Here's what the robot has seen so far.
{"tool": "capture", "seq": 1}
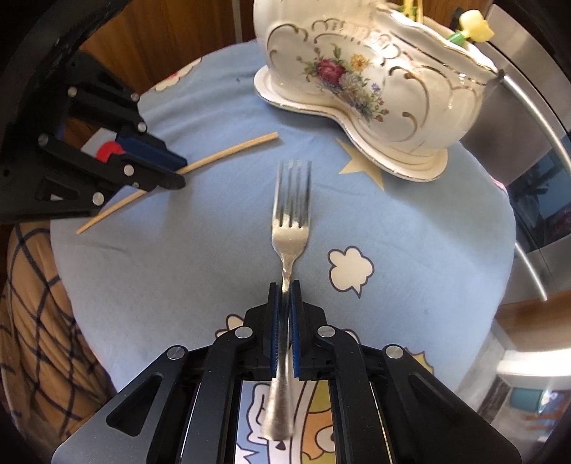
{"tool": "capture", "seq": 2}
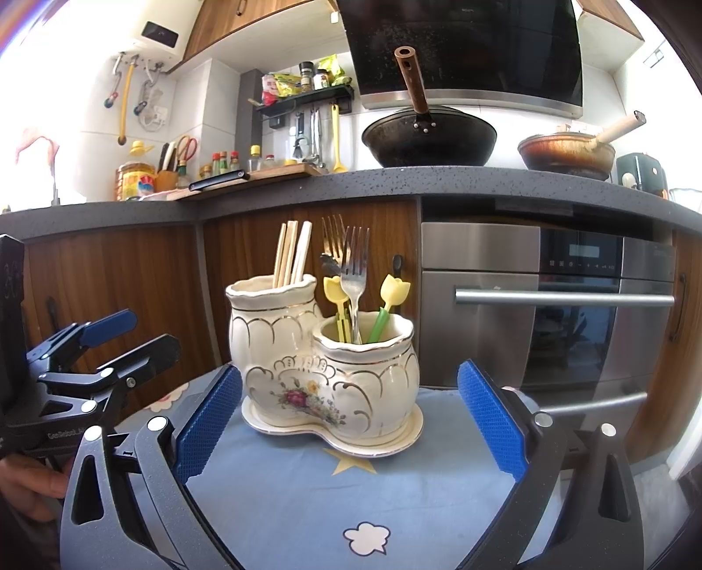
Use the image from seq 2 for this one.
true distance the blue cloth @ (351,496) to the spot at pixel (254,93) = 136.0cm
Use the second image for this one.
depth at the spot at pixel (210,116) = 82.1cm
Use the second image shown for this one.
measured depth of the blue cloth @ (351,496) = 16.6cm
